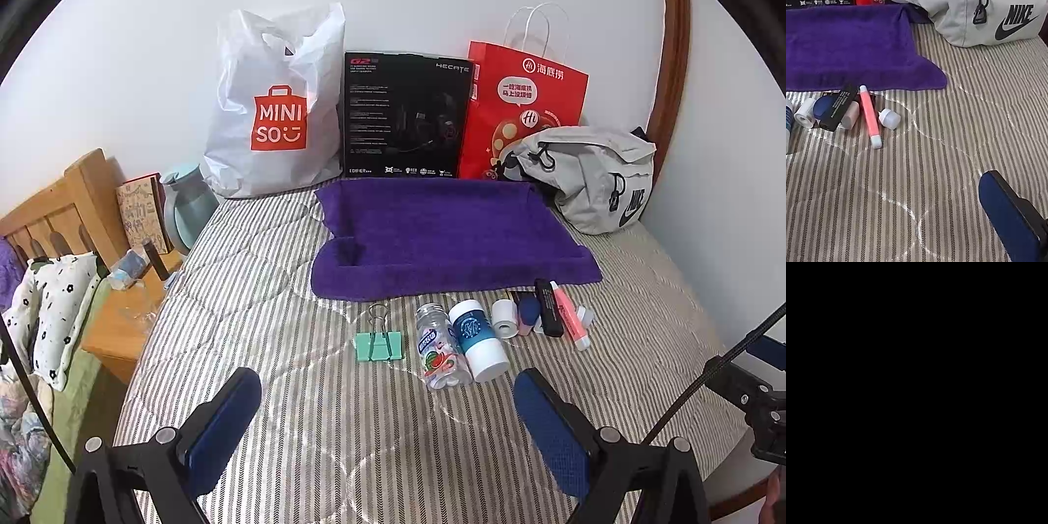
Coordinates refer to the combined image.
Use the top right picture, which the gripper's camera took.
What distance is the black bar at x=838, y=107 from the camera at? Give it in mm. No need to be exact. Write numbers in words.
Two hundred eighty millimetres.

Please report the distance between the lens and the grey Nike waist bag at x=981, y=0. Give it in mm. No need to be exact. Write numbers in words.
Three hundred sixty-four millimetres.

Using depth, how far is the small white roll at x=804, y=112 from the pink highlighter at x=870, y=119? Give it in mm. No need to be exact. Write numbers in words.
Eighty-seven millimetres.

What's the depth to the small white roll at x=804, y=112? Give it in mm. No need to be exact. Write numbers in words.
Two hundred eighty-three millimetres.

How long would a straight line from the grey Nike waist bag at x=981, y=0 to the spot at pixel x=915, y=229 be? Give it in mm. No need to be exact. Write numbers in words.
Three hundred sixty-seven millimetres.

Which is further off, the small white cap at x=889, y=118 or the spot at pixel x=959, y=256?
The small white cap at x=889, y=118.

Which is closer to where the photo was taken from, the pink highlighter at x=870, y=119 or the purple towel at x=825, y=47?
The pink highlighter.

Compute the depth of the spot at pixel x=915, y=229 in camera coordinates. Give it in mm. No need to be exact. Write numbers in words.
Two hundred forty-seven millimetres.

